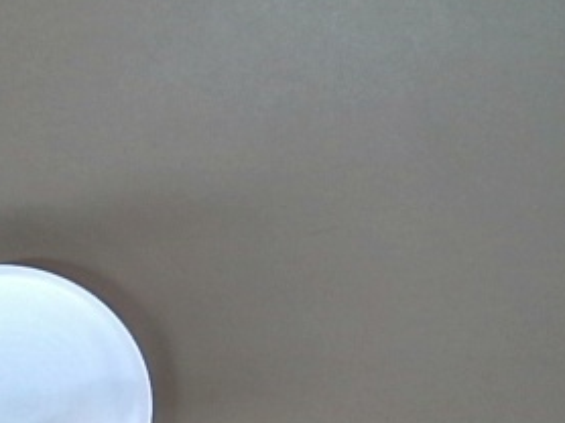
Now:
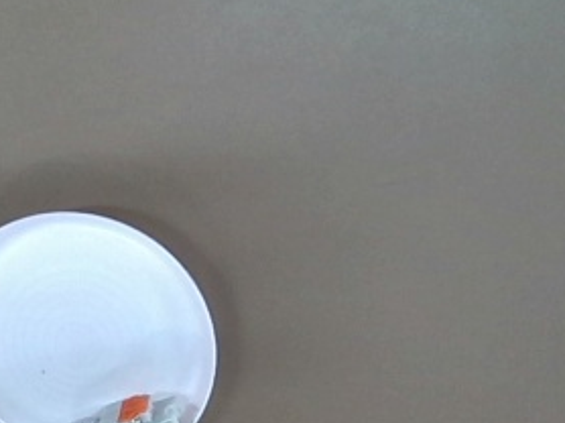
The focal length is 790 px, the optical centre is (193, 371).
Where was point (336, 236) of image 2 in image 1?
[266, 284]
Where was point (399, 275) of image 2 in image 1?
[328, 320]
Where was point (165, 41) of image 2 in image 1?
[94, 99]
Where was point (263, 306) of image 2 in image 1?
[197, 352]
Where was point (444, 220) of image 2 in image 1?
[369, 266]
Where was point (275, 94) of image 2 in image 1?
[202, 148]
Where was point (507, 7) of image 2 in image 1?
[418, 65]
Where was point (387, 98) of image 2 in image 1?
[309, 151]
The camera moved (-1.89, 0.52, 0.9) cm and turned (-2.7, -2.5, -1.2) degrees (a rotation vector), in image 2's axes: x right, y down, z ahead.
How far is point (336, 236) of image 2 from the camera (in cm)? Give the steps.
Match in image 1: (266, 284)
Lens distortion: small
Corrected for the turn = (266, 284) rotated by (2.7, 2.5, 1.2) degrees = (304, 247)
Parallax in x = 304 − 336 = -32 px
Pixels from centre = 304 − 193 = 111 px
Depth = (focal length × move right − pixels from centre × move ahead) / parallax = (790 × (-1.89) − 111 × 0.9) / (-32) = (-1493.1 − 99.9) / (-32) = -1593 / (-32) = 49.8 cm
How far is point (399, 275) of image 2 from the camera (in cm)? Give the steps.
Match in image 1: (328, 320)
Lens distortion: small
Corrected for the turn = (328, 320) rotated by (2.7, 2.5, 1.2) degrees = (366, 285)
Parallax in x = 366 − 399 = -33 px
Pixels from centre = 366 − 193 = 173 px
Depth = (focal length × move right − pixels from centre × move ahead) / parallax = (790 × (-1.89) − 173 × 0.9) / (-33) = (-1493.1 − 155.7) / (-33) = -1648.8 / (-33) = 50.0 cm
